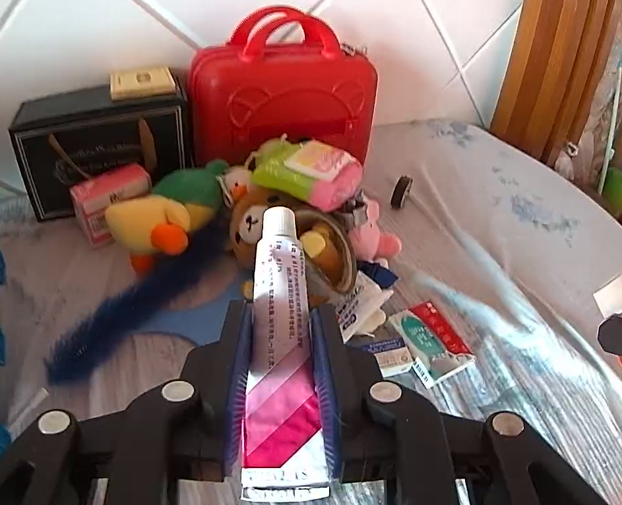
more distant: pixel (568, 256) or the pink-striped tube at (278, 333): Pixel (568, 256).
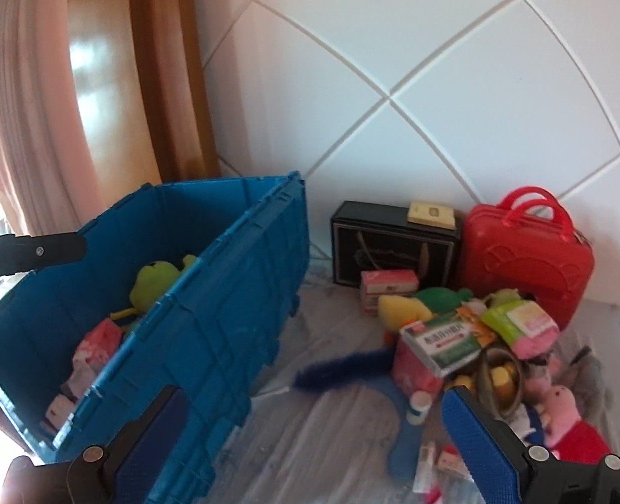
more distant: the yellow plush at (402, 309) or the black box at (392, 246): The black box.
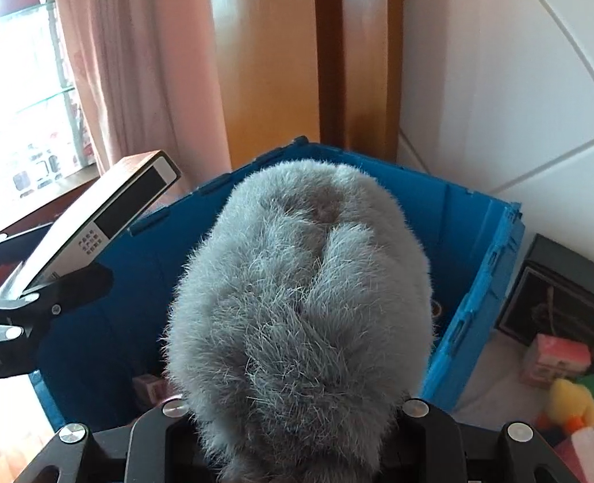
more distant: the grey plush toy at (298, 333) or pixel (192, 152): Pixel (192, 152).
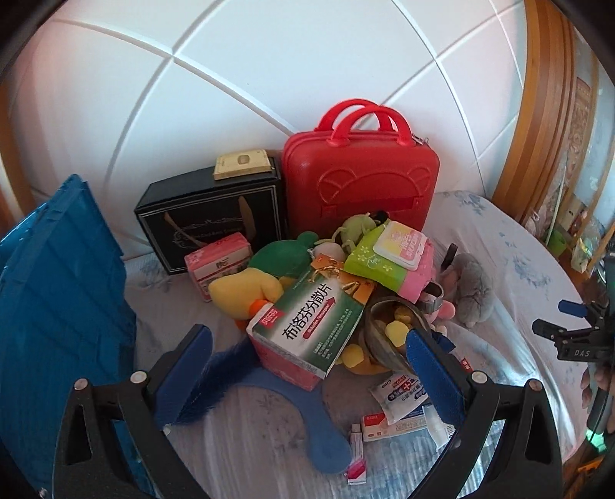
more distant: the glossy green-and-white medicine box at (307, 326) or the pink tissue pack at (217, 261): The pink tissue pack.
